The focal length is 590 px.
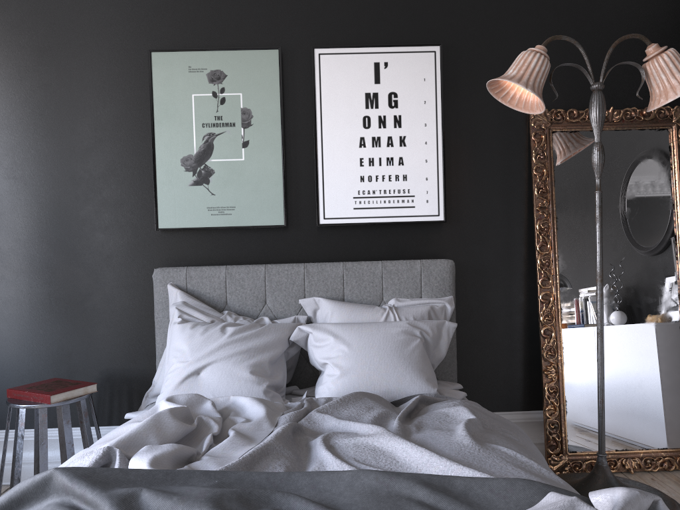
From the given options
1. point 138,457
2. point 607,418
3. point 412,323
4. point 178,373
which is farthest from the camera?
point 607,418

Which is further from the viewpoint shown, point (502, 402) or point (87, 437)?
point (502, 402)

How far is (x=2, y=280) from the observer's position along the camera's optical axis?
358 centimetres

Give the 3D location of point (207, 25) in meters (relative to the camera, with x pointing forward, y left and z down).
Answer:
(3.56, 0.80, -1.46)

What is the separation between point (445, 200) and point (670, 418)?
187 centimetres

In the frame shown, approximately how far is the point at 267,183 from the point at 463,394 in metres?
1.66

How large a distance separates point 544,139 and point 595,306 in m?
1.06

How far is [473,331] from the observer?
12.0ft

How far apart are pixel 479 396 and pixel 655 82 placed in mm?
2011

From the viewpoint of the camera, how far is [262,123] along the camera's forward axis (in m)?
3.54

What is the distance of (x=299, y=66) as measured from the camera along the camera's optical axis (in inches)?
141

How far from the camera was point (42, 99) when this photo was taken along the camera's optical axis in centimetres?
355

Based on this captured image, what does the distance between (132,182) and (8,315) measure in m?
1.11

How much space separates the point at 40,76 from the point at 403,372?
2.77 meters

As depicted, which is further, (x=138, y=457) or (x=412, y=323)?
(x=412, y=323)

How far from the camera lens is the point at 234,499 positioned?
1525 mm

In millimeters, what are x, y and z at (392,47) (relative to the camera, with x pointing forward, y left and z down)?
(3540, -317, -1319)

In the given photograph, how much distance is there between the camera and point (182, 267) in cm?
347

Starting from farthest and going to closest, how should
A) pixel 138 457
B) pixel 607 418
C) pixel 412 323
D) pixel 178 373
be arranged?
pixel 607 418, pixel 412 323, pixel 178 373, pixel 138 457

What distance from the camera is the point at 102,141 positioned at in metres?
3.57

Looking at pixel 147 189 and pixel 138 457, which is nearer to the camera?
pixel 138 457

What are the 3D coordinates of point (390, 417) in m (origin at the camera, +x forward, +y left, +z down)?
(2.44, -0.21, 0.62)

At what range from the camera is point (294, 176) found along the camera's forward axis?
11.8ft
